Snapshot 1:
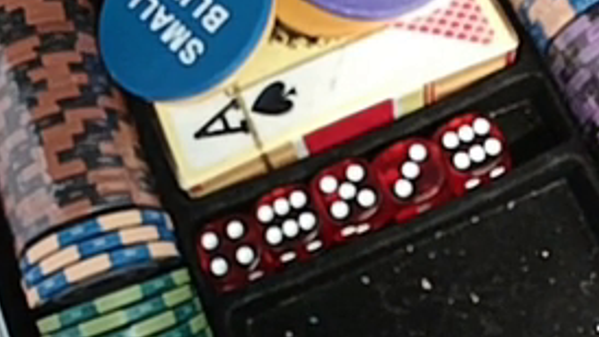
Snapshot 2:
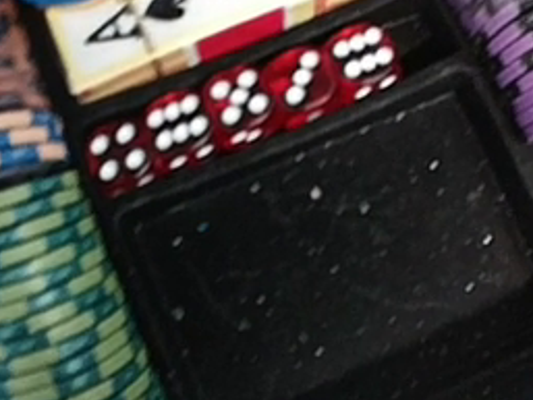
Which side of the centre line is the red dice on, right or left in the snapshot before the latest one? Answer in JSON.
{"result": "right"}
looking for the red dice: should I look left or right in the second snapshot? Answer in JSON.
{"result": "left"}
